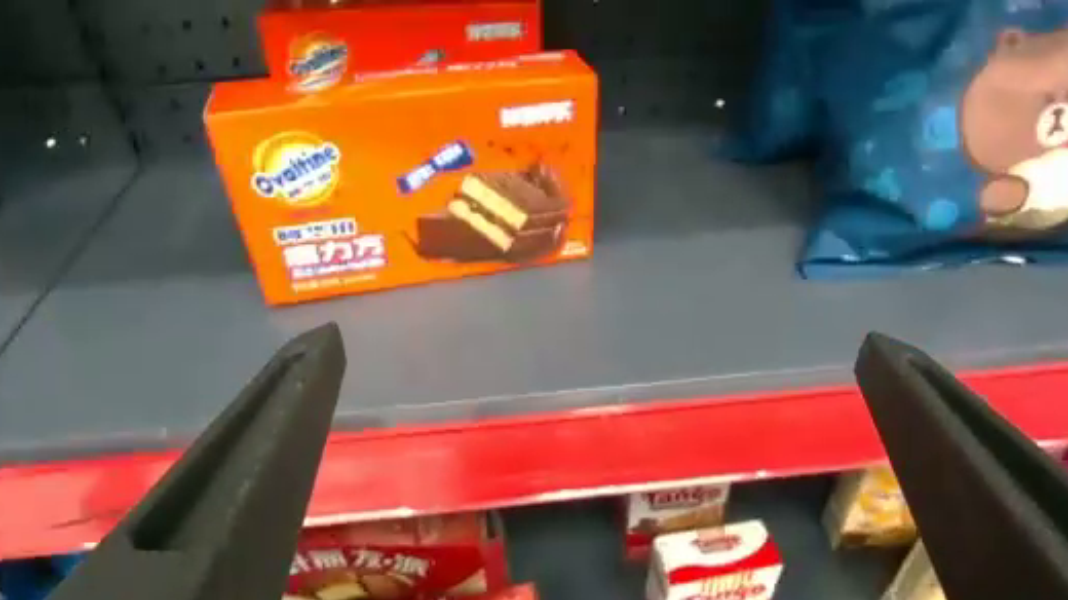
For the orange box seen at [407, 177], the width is 4.2 inches.
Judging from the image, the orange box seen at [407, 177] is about 7.1 inches long.
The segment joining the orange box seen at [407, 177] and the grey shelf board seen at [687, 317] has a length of 6.2 inches.
